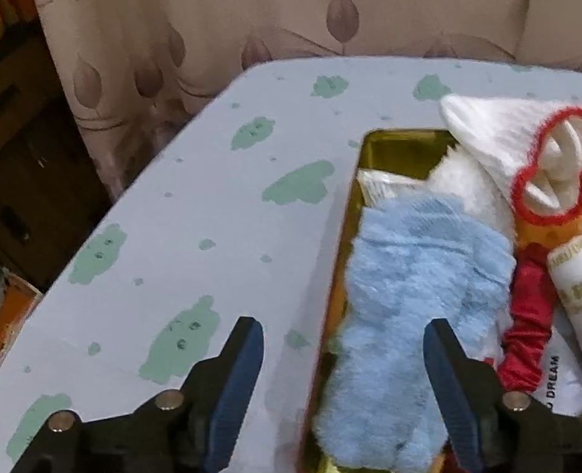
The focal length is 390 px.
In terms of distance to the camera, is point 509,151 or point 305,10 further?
point 305,10

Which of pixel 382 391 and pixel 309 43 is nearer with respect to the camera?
pixel 382 391

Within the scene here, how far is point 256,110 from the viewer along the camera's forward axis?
42.6 centimetres

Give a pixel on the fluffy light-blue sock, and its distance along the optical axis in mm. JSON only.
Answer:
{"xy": [411, 322], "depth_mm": 128}

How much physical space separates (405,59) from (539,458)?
0.514 metres

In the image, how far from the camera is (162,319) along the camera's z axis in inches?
9.34

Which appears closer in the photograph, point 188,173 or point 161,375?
point 161,375

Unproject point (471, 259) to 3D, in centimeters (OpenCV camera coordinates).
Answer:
(6.7, 0.9, 13.2)

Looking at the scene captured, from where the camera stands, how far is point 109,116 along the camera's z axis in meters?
0.587

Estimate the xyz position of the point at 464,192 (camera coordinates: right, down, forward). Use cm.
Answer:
(7.3, -1.8, 15.0)

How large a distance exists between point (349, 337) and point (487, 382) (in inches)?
3.09

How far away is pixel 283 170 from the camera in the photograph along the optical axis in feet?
1.081

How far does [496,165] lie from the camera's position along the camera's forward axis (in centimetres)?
14.1

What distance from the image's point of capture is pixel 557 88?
360mm

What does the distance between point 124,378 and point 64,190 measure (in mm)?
677

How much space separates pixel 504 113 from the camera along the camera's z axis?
0.155 metres

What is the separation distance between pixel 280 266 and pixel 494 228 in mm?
139

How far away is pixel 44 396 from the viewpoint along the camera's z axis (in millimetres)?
204
